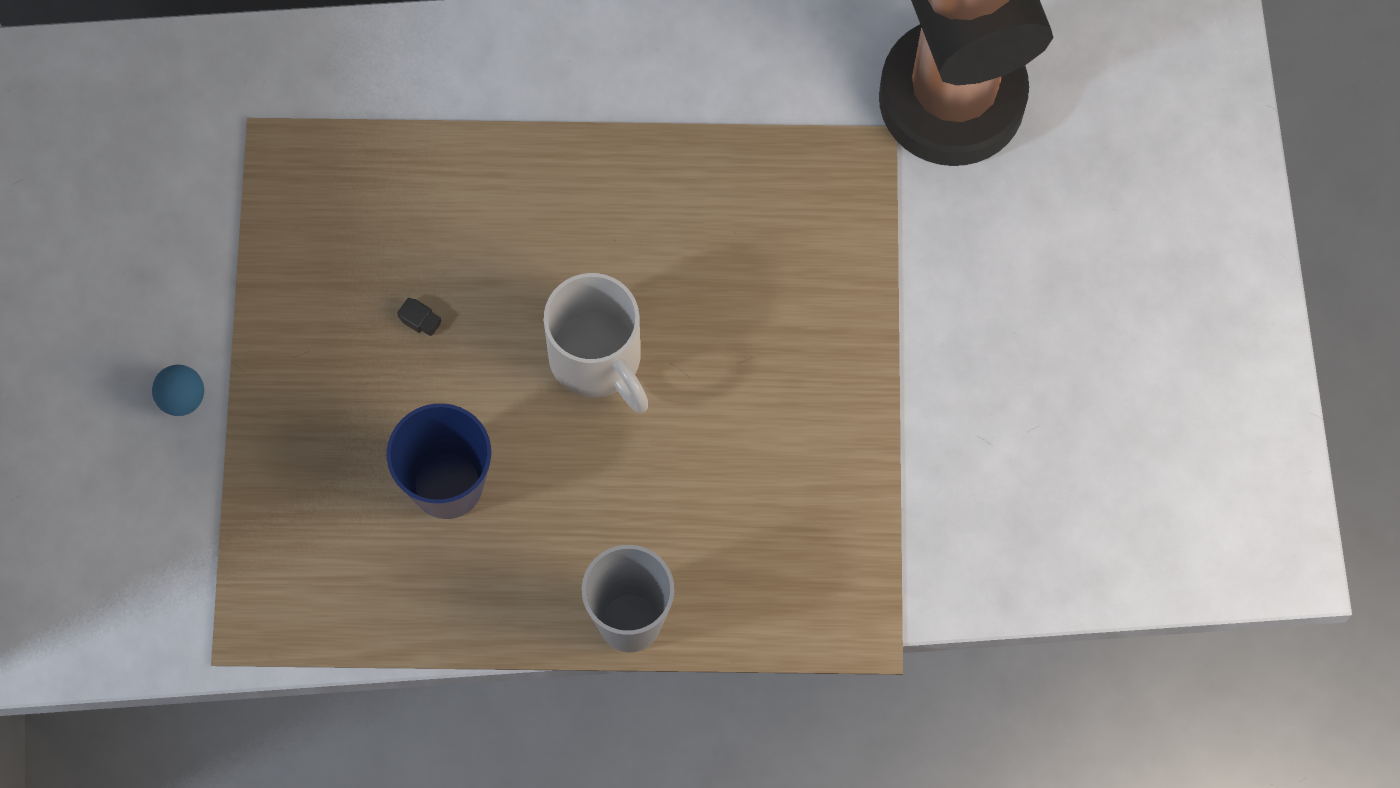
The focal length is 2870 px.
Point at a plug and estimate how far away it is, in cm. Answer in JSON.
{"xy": [418, 317], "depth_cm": 223.6}
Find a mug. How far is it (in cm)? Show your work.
Pixel: (595, 338)
Edges: (586, 273), (599, 396)
Apparent size = sqrt((599 - 586)^2 + (396 - 273)^2) = 124 px
Physical size ≈ 9.7 cm
Distance = focal length * physical size / apparent size = 2870 * 9.7 / 124 = 224.5 cm
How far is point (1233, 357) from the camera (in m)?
2.248
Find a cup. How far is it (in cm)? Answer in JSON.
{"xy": [440, 459], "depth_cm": 221.0}
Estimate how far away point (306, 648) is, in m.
2.167
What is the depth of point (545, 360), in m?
2.240
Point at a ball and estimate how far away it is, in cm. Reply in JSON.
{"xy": [178, 390], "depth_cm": 219.3}
